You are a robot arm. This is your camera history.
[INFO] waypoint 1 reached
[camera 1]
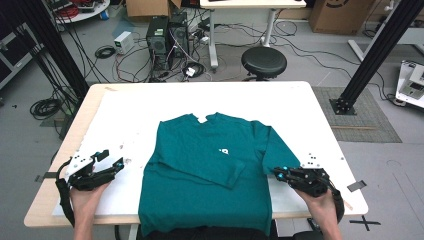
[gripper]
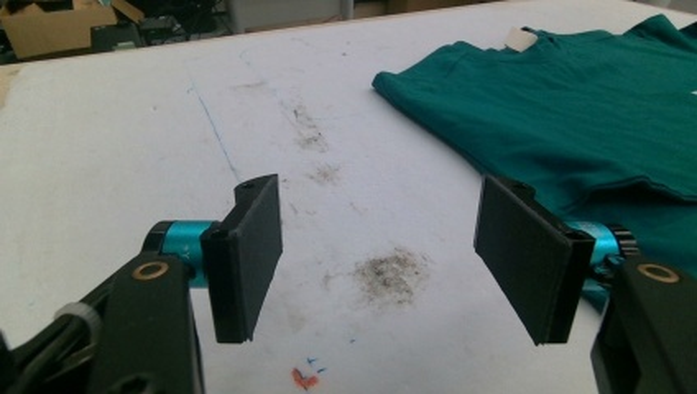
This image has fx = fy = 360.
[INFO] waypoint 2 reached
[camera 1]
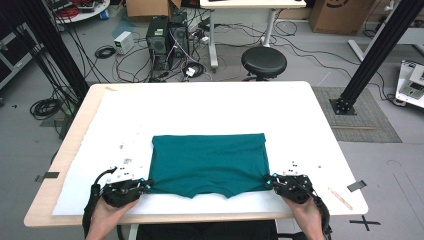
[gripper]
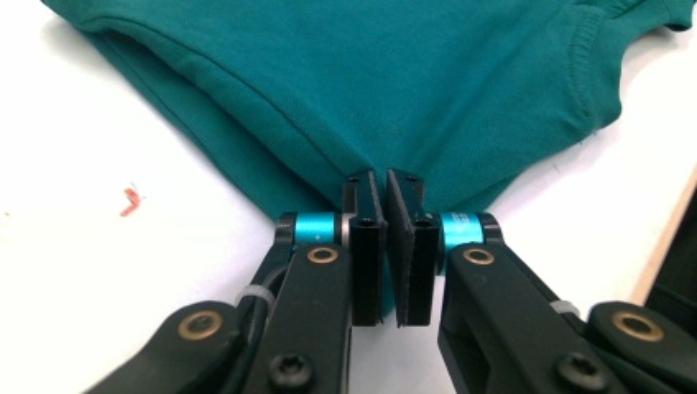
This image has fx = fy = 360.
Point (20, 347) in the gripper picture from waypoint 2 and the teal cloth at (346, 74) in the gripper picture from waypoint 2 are 14.4 centimetres apart.
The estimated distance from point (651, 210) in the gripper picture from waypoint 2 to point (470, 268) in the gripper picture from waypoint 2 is 12.7 centimetres.
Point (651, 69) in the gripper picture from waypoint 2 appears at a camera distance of 19.5 centimetres.
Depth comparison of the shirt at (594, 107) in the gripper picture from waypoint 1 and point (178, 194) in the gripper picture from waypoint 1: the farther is the shirt at (594, 107) in the gripper picture from waypoint 1.
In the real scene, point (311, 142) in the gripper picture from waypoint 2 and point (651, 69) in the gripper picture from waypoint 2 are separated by 20.1 centimetres, point to point.
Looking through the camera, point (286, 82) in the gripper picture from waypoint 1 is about 29.8 centimetres away.
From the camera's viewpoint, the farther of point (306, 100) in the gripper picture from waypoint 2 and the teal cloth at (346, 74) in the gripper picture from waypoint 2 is the teal cloth at (346, 74) in the gripper picture from waypoint 2.
